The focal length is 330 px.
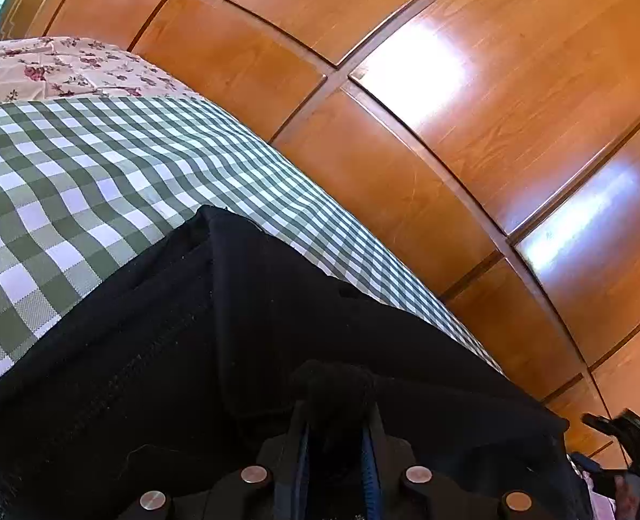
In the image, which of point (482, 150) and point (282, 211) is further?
point (482, 150)

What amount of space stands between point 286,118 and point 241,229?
13.79 inches

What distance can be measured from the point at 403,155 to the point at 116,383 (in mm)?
466

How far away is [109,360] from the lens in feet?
0.306

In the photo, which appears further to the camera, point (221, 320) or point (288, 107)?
point (288, 107)

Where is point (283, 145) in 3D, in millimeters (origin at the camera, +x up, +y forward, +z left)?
(179, 494, 57)

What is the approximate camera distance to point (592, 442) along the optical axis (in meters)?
0.568

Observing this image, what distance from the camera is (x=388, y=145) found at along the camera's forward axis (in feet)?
1.528

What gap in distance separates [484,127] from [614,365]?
590mm

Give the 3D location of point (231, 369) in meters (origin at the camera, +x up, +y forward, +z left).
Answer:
(-0.042, 0.122, 0.035)

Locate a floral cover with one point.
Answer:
(19, 72)

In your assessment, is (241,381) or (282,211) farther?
(282,211)

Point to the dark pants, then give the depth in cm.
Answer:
(138, 355), 10.3 cm

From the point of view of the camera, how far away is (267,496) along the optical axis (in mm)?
62

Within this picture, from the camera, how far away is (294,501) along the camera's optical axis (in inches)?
2.33

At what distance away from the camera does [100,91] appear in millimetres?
234

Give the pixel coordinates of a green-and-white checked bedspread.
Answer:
(46, 188)

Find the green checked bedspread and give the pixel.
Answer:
(19, 188)

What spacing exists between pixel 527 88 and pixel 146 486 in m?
0.583

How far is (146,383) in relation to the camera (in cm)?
9.7

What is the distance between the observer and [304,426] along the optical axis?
0.296ft
